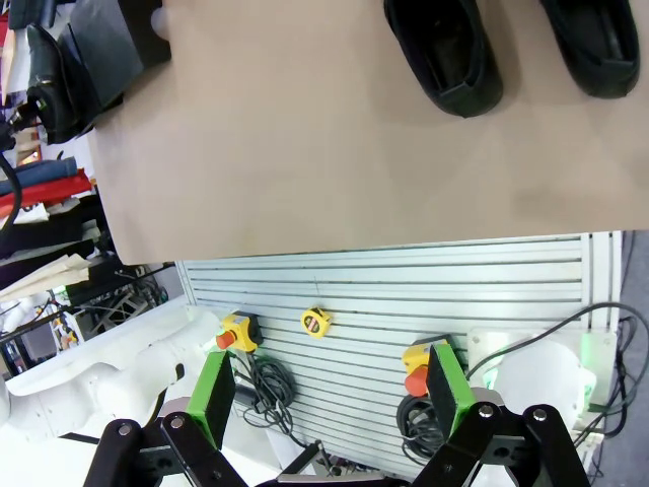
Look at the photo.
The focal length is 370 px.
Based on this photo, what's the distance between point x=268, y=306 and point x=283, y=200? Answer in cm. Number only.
38.5
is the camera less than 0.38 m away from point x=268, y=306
No.
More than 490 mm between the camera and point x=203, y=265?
Yes.
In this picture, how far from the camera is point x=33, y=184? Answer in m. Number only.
1.307
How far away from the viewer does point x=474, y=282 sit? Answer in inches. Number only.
20.7
